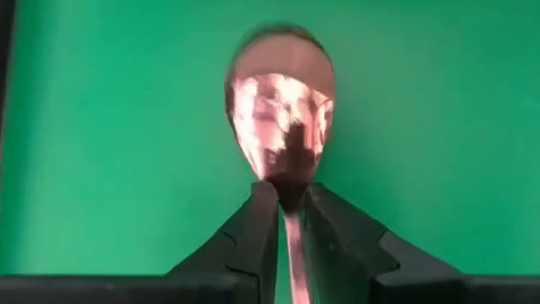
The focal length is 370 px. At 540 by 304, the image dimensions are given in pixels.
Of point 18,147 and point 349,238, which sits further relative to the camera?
point 18,147

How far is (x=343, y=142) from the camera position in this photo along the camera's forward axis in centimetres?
11.9

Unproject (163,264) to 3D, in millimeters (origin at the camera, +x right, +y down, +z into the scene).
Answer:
(-36, 38, 125)

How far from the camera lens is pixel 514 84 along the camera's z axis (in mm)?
113

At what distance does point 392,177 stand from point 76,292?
0.100 metres

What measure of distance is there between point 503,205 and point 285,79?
0.076 meters

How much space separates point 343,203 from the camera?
89 millimetres

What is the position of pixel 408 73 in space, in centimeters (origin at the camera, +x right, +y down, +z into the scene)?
(4.4, -2.5, 11.7)

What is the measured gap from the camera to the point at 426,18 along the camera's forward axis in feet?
0.380

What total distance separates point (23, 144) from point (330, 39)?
116mm

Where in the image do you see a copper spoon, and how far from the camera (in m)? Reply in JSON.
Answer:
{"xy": [282, 115], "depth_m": 0.101}

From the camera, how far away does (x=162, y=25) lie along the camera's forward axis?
0.126 metres

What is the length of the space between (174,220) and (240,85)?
52mm

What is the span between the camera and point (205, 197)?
4.87 inches

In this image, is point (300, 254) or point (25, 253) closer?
point (300, 254)

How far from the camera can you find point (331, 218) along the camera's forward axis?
8.3 centimetres

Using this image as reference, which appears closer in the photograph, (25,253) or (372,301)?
(372,301)

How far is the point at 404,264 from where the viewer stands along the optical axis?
0.061m
